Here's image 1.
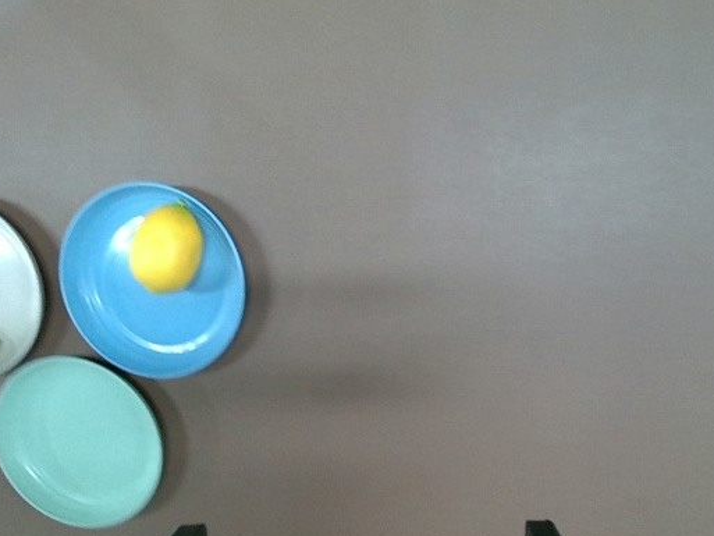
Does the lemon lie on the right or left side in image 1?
left
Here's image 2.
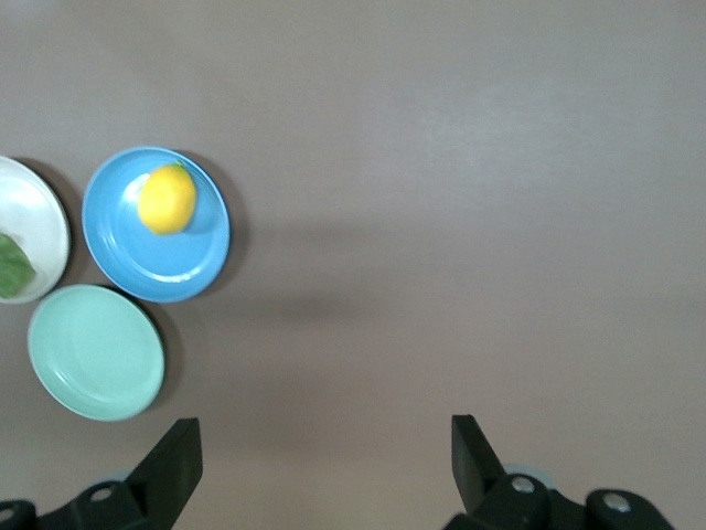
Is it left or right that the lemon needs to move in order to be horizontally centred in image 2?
right
